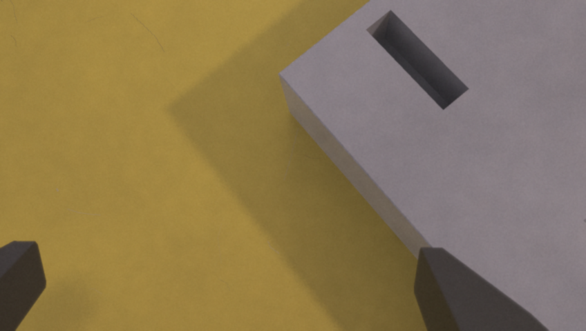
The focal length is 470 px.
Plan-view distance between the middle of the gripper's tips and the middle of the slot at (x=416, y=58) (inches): 4.2
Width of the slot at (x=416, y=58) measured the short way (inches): 0.6
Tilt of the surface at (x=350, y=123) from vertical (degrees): 90
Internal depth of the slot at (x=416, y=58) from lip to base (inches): 1.1
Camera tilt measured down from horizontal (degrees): 77
